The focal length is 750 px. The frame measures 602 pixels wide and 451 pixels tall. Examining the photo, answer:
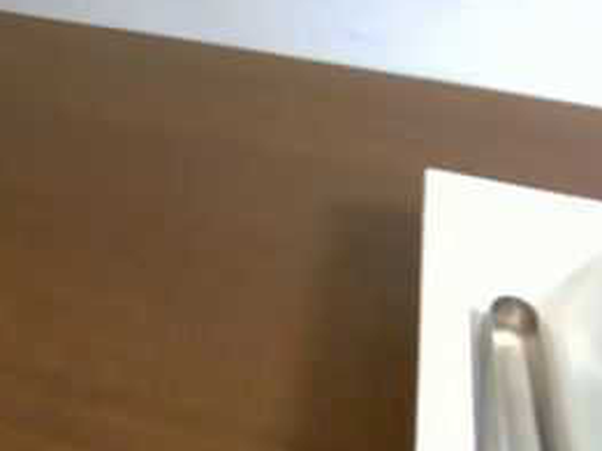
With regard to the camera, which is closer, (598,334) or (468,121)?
(598,334)

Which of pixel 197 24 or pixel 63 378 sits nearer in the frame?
pixel 63 378

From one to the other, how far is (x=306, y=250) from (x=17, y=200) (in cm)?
16.4

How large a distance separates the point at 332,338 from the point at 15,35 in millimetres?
392

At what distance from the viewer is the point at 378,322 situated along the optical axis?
374 millimetres

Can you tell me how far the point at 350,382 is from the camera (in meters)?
0.338

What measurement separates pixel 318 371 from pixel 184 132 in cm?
21.9

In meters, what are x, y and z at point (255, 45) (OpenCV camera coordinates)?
(-0.039, -0.142, 0.619)

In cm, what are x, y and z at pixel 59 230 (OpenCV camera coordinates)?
(-13.0, 0.2, 39.1)

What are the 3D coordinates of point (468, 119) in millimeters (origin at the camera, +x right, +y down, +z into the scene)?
(112, -73, 575)

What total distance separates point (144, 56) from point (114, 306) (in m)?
0.296

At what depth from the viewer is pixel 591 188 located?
0.517 m

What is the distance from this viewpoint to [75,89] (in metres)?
0.526

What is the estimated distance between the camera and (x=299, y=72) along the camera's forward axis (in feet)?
1.972

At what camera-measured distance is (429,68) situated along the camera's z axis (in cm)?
61.5

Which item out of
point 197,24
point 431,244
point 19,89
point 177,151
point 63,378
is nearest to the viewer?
point 63,378

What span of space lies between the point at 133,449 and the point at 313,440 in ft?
0.241

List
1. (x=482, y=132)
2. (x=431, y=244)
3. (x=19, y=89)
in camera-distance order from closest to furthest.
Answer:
(x=431, y=244) → (x=19, y=89) → (x=482, y=132)

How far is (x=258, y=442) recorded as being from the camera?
0.299m

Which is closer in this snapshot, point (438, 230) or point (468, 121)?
point (438, 230)

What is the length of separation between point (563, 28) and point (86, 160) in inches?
13.78

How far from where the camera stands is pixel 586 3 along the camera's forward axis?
1.906 feet

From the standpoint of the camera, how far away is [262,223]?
427 millimetres
